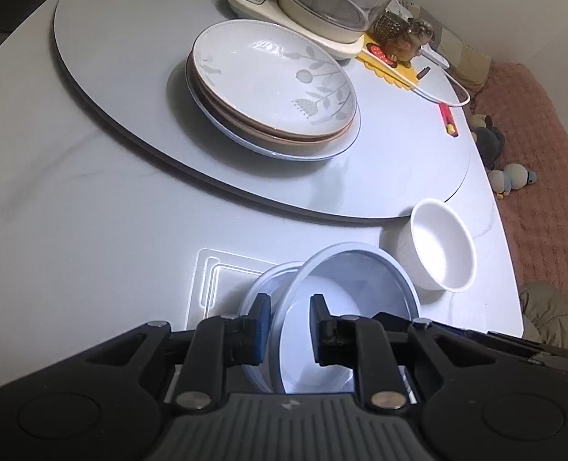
Prompt: Given 20 centimeters, is the surface at column 156, row 178 nearer the camera than that? Return a boolean.
Response: false

Prompt: Which has the lower depth value, the surface at column 302, row 127 or the surface at column 506, row 137? Use a full sentence.
Response: From the camera's viewpoint, the closer of the surface at column 302, row 127 and the surface at column 506, row 137 is the surface at column 302, row 127.

Prompt: Please verify whether the lens is less than 72 centimeters from the surface at column 313, row 118. Return a boolean.
Response: true

Prompt: How far away from the viewer does the surface at column 377, row 76 sit in centimeters? Use a full sentence.
Response: Relative to the camera, the surface at column 377, row 76 sits at a depth of 51.3 centimeters.

Prompt: the surface at column 486, row 184 further than 40 centimeters from cam
Return a boolean.
Response: true

Prompt: dist the surface at column 486, row 184 to the surface at column 506, row 137 in centimeters? Use a full sentence.
Response: The segment joining the surface at column 486, row 184 and the surface at column 506, row 137 has a length of 128.2 centimeters.

